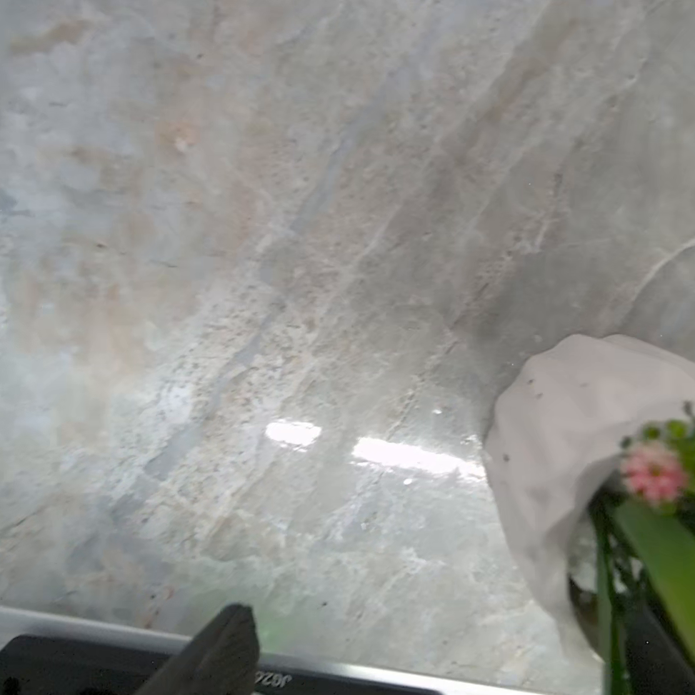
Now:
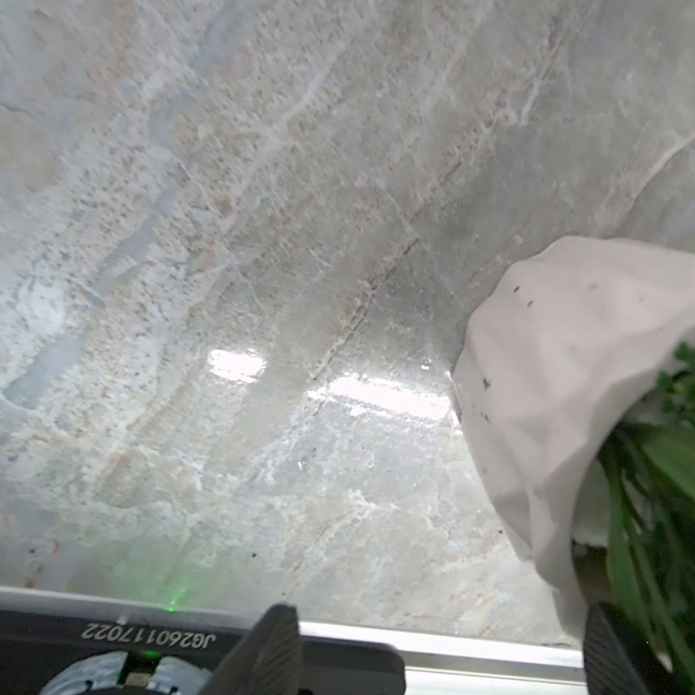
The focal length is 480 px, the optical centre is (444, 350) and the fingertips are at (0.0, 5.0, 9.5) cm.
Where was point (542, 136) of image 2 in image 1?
[552, 259]
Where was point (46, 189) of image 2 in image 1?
[187, 318]
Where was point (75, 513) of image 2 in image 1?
[187, 565]
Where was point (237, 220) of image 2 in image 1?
[320, 334]
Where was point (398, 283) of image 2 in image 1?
[442, 376]
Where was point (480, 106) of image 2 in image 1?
[502, 241]
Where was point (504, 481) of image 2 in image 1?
[520, 538]
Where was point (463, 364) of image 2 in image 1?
[492, 441]
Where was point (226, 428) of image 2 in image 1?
[306, 495]
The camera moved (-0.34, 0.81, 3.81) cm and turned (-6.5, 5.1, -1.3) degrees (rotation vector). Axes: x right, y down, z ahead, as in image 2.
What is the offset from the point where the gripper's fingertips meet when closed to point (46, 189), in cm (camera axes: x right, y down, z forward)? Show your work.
In image 1: (187, 318)
Lens distortion: small
Without the rotation = (187, 318) rotated by (6.5, -5.1, 1.3) degrees = (126, 253)
Shift in x = 126 − 46 = 80 px
Pixels from centre = 126 − 444 = -318 px
Depth = (focal length × move right − pixels from centre × move ahead) / shift = (480 × (-0.34) − (-318) × 3.81) / 80 = (-163.2 − (-1211.58)) / 80 = 1048.38 / 80 = 13.1 cm
Right of the camera ≈ -10.9 cm
Down from the camera ≈ -4.1 cm
Offset = (right, down, depth) − fingertips = (-10.9, -4.1, 13.1) − (0.0, 5.0, 9.5) = (-10.9, -9.1, 3.6) cm
Between the fingers? no
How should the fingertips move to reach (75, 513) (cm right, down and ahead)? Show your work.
In image 1: (187, 565)
Lens distortion: small
Without the rotation = (187, 565) rotated by (6.5, -5.1, 1.3) degrees = (138, 506)
Shift in x = 138 − 75 = 63 px
Pixels from centre = 138 − 444 = -306 px
Depth = (focal length × move right − pixels from centre × move ahead) / shift = (480 × (-0.34) − (-306) × 3.81) / 63 = (-163.2 − (-1165.86)) / 63 = 1002.66 / 63 = 15.9 cm
Right of the camera ≈ -12.2 cm
Down from the camera ≈ 5.1 cm
Offset = (right, down, depth) − fingertips = (-12.2, 5.1, 15.9) − (0.0, 5.0, 9.5) = (-12.2, 0.1, 6.4) cm
Between the fingers? no
